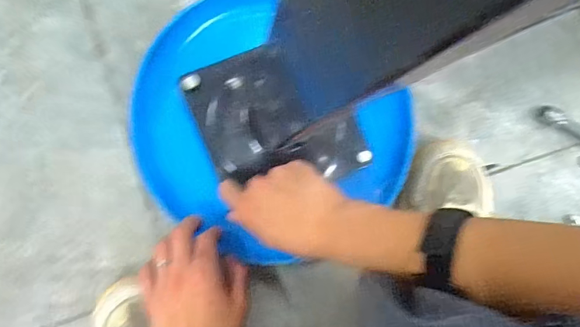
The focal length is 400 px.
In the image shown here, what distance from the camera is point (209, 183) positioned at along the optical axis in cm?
41.9

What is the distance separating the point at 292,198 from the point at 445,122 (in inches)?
9.56

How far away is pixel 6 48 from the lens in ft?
1.366

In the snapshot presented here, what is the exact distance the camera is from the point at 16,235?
15.98 inches

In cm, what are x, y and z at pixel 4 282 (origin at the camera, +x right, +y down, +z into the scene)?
(-28.4, 11.8, 40.0)

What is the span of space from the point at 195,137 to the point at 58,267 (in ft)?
0.645

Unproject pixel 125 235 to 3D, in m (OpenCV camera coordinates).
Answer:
(-0.176, 0.076, 0.428)

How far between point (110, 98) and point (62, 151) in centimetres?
7.5

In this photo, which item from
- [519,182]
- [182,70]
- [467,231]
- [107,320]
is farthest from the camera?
[519,182]

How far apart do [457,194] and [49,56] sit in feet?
1.475

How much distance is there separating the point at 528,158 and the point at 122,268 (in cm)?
48.6

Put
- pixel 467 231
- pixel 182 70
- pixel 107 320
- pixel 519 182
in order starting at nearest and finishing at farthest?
1. pixel 467 231
2. pixel 107 320
3. pixel 182 70
4. pixel 519 182

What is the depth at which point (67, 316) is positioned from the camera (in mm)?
417

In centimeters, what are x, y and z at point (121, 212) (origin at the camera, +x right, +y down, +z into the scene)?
(-18.0, 5.2, 42.9)

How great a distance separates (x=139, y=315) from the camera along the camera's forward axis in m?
0.371

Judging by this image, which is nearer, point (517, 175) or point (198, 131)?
point (198, 131)

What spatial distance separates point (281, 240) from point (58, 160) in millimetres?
255

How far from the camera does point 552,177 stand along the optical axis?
0.496 m

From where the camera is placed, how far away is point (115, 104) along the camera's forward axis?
16.73 inches

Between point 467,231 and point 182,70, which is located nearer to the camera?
point 467,231

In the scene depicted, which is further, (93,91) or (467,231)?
(93,91)

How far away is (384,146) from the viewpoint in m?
0.439

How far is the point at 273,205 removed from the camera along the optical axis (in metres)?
0.354
